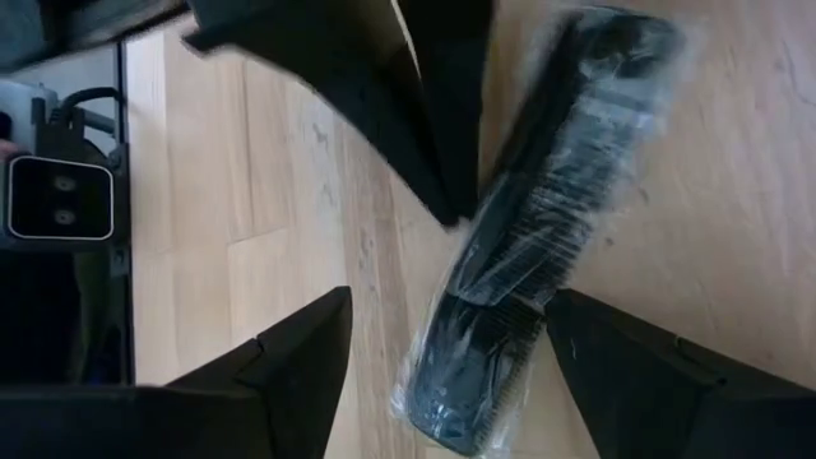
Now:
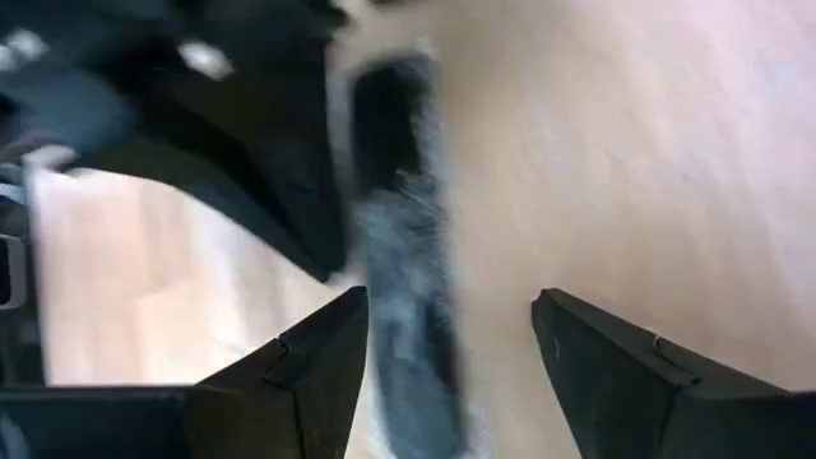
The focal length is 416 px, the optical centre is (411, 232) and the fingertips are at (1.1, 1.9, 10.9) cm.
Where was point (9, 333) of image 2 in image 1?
[98, 264]
